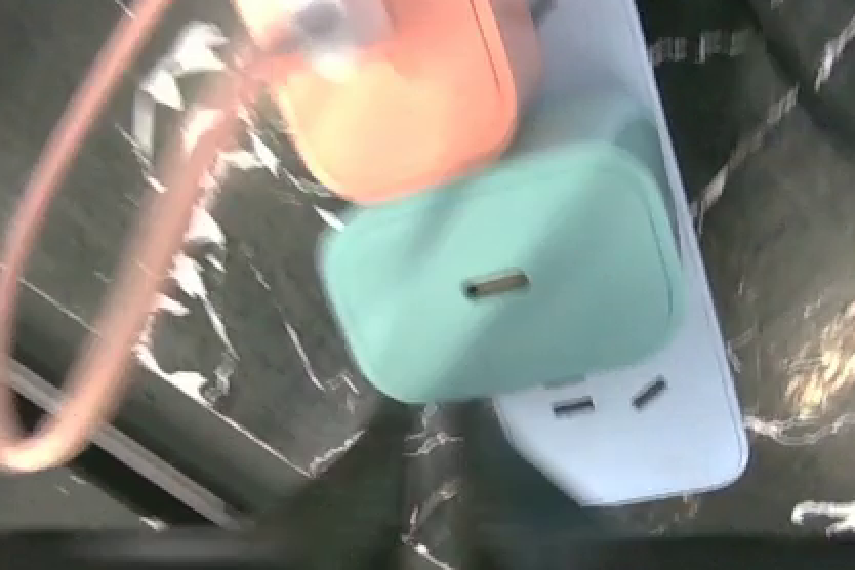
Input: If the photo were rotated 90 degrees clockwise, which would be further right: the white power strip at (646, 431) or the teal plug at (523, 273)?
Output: The teal plug
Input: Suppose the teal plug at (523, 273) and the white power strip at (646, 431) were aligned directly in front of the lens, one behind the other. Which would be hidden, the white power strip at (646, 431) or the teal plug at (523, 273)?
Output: The white power strip
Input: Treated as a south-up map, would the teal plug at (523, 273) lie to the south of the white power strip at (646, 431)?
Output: Yes
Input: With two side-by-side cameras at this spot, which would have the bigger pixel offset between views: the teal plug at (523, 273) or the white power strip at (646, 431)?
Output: The teal plug
